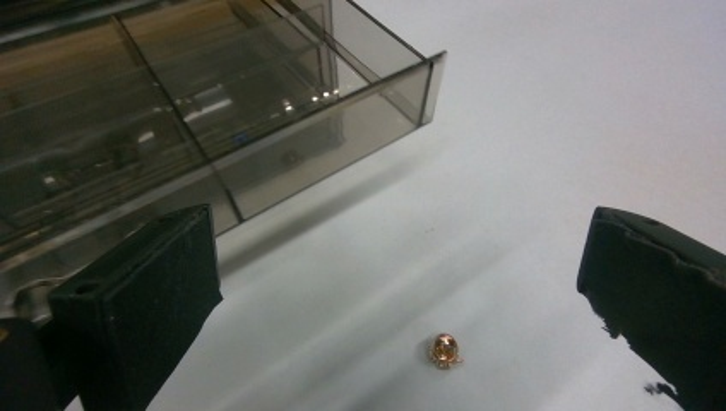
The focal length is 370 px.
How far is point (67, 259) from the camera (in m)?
0.08
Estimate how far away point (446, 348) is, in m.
0.16
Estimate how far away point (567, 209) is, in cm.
20.2
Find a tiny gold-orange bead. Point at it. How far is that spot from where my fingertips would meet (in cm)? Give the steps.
Where the fingertips would meet: pixel (394, 230), depth ≈ 11.4 cm
Tiny gold-orange bead: pixel (446, 350), depth ≈ 15.7 cm
Ahead = object depth - fingertip depth = 15.7 - 11.4 = 4.3 cm
Right of the fingertips ≈ 2.6 cm
Down from the fingertips ≈ 5.4 cm
Straight-line distance = √(ahead² + right² + down²) = √(4.3² + 2.6² + 5.4²) = 7.4 cm
